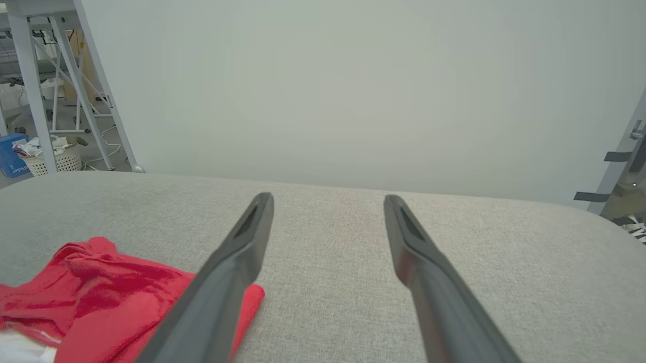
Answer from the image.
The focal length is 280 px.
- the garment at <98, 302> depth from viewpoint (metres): 0.224
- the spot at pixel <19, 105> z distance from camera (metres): 2.113
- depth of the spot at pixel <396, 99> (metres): 0.578
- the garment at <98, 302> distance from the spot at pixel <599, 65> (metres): 0.782
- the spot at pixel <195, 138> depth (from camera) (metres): 0.747
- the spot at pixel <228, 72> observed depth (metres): 0.634
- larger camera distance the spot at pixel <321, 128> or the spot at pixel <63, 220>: spot at pixel <321, 128>
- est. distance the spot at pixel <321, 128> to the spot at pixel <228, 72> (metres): 0.252
